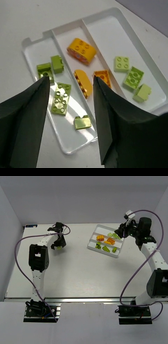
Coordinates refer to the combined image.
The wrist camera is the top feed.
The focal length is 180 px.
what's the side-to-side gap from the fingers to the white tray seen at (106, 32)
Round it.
Right 8 cm.
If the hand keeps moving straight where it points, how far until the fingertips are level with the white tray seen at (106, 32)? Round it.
About 27 cm.
